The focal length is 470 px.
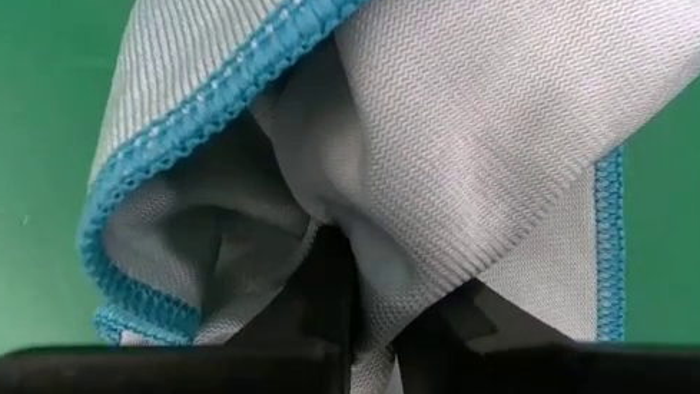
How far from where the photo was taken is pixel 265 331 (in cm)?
6.1

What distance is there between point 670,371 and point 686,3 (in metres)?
0.074

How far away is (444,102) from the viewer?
0.261 feet

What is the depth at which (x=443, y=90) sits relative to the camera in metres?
0.079

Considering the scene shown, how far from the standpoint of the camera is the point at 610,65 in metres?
0.082

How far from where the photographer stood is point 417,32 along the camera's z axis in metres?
0.077

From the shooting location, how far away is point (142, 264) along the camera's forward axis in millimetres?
92

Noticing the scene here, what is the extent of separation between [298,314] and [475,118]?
0.147ft

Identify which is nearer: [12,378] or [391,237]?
[12,378]

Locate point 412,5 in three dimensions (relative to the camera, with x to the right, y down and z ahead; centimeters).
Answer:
(1.0, -3.2, 7.6)

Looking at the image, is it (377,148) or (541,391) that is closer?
(541,391)

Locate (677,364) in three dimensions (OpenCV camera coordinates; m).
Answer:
(0.024, 0.012, 0.036)

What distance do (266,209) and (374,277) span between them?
30 mm

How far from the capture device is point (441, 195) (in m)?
0.079

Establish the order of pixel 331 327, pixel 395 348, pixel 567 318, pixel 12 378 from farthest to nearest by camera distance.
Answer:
pixel 567 318 → pixel 395 348 → pixel 331 327 → pixel 12 378

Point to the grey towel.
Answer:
(339,209)

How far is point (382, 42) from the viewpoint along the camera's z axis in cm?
7.6

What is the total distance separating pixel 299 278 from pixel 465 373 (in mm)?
29
